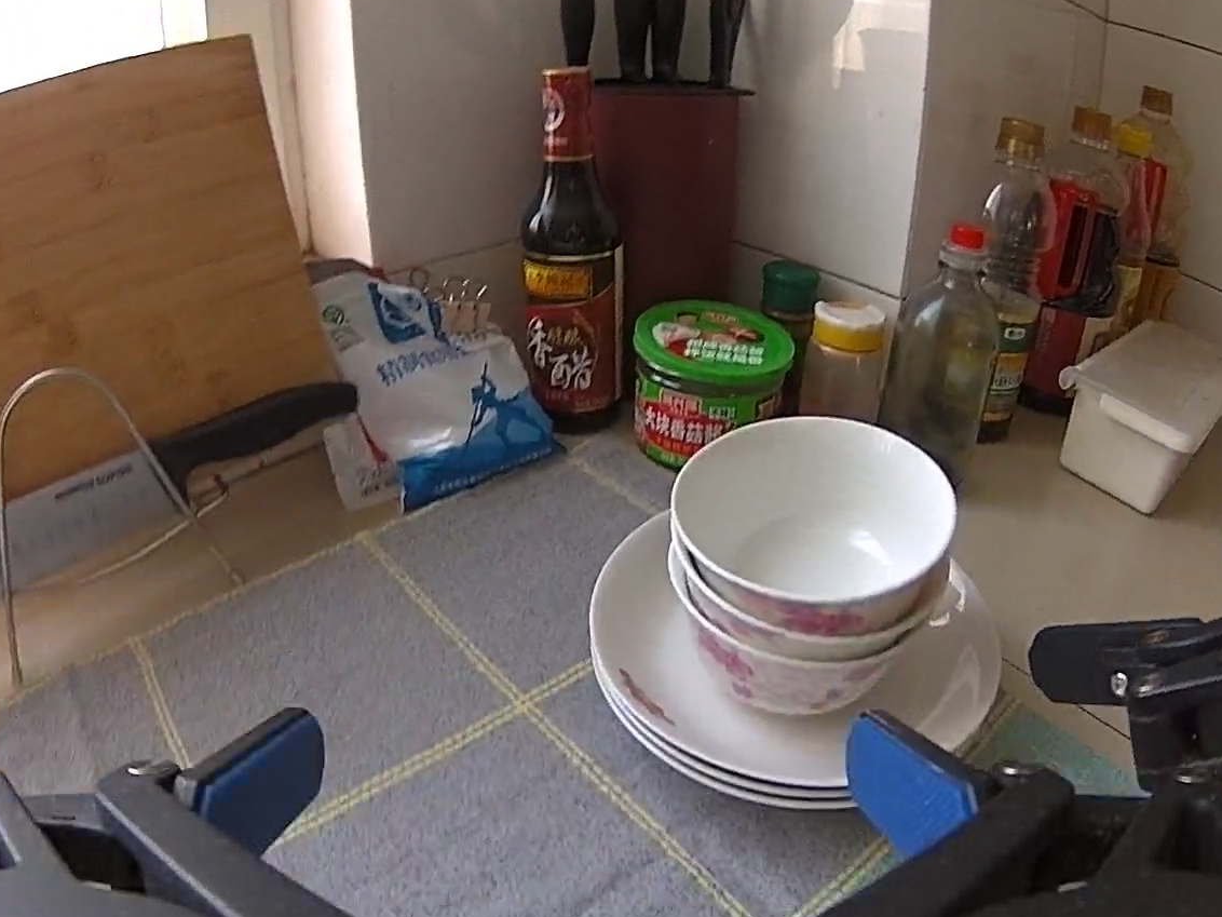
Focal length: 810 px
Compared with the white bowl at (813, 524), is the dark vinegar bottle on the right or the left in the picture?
left
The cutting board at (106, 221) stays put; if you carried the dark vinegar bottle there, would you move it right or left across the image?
left
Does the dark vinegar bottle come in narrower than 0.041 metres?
no
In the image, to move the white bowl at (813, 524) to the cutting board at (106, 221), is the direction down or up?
up
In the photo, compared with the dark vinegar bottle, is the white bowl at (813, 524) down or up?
down
